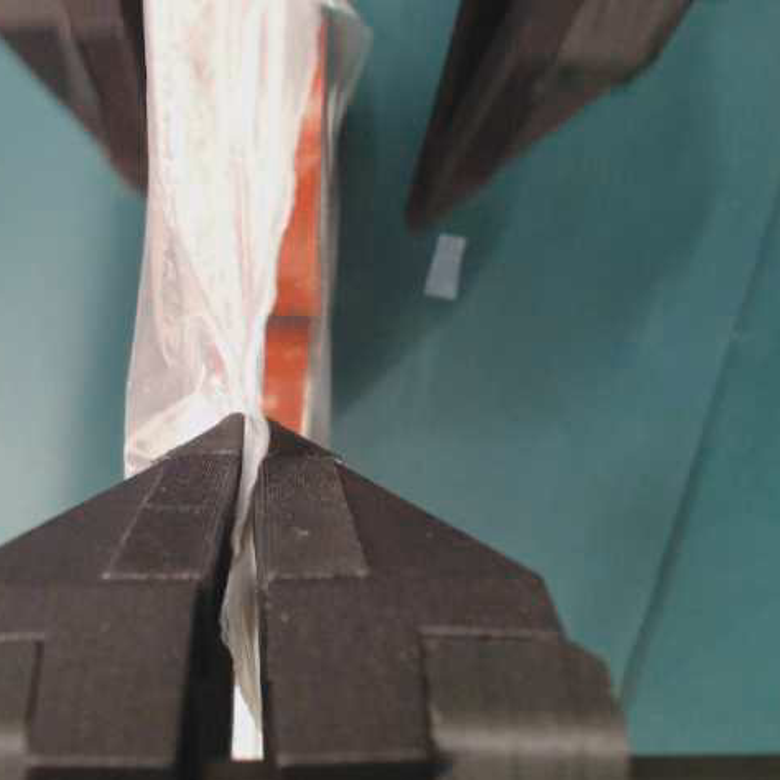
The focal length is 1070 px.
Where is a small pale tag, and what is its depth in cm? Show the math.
Location: (445, 265)
Edges: (439, 300), (450, 233)
Size in the image = √((450 − 439)² + (300 − 233)²) = 68 px
Physical size ≈ 1.9 cm
Distance from the camera = focal length × physical size / size in the image = 1070 × 1.9 / 68 = 29.9 cm
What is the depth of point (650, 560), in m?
0.332
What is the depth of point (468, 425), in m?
0.321
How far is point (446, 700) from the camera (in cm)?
7.8
